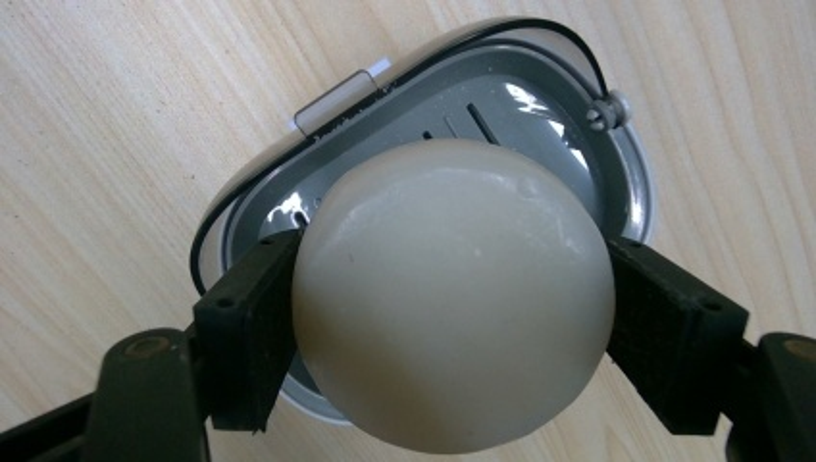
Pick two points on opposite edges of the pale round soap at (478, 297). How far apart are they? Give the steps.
Physical size ≈ 6.2 cm
Edges: (293, 297), (612, 297)
Size in pixels = 612 - 293 = 319 px
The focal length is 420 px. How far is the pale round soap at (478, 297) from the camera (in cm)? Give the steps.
Distance = focal length × physical size / size in pixels = 420 × 6.2 / 319 = 8.2 cm
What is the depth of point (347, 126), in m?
0.13
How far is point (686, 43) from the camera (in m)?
0.16
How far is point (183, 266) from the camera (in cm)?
16.6
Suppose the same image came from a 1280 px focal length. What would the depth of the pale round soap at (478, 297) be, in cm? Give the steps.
Distance = focal length × physical size / size in pixels = 1280 × 6.2 / 319 = 24.9 cm
